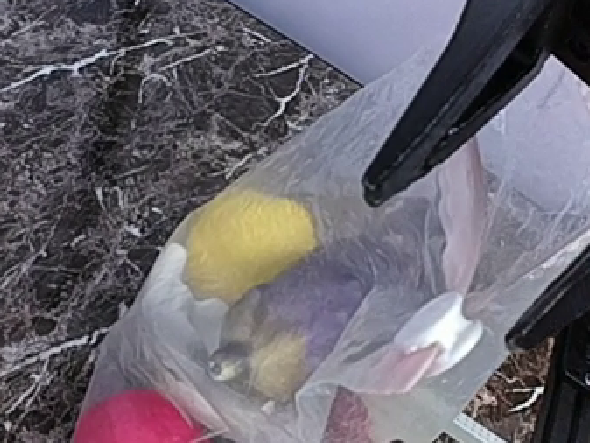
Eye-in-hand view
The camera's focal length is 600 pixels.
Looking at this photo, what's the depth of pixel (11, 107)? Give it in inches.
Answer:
19.5 in.
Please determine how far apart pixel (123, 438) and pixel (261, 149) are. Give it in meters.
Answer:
0.364 m.
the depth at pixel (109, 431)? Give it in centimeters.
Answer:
28.1 cm.
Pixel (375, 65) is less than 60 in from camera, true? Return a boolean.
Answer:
True
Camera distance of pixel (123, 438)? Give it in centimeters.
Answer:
27.6 cm.
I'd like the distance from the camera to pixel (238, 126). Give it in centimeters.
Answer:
59.9 cm.
